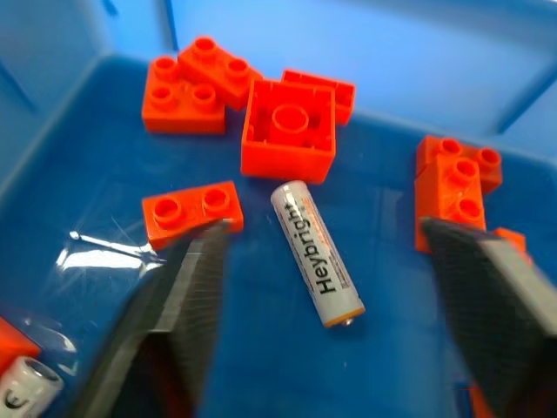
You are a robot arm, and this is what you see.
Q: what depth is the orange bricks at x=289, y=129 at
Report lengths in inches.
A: 5.4
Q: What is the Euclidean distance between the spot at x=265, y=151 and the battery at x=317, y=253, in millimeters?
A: 42
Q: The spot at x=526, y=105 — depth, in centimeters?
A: 14.6
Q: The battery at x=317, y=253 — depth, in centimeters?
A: 12.4
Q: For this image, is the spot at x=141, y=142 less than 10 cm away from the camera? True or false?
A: False.
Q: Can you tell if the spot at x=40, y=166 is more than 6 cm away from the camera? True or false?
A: True.
